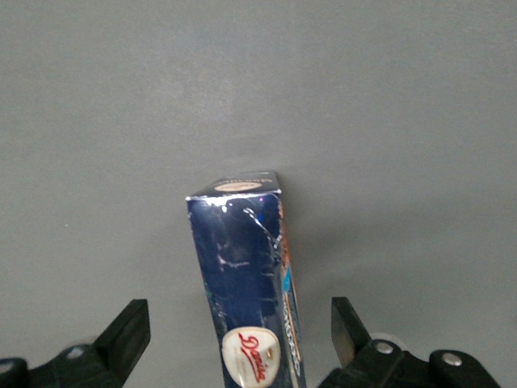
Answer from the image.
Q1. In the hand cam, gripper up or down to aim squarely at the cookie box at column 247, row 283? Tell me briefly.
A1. That's a move up.

